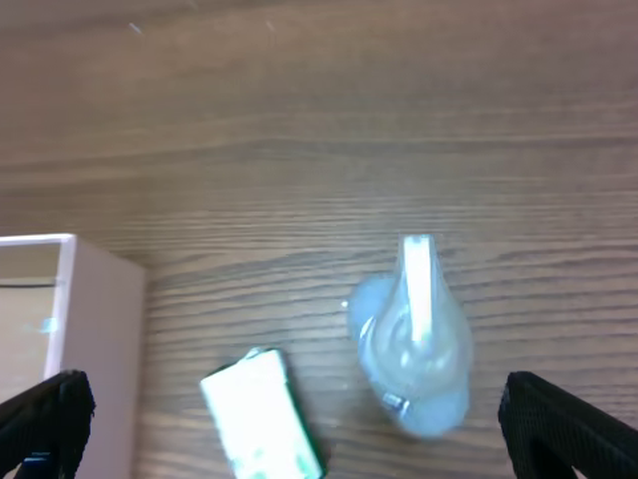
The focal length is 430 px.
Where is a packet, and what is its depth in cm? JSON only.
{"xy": [265, 415], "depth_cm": 28.0}
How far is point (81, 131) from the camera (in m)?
0.41
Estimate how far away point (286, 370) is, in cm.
31.3
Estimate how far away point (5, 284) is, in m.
0.37
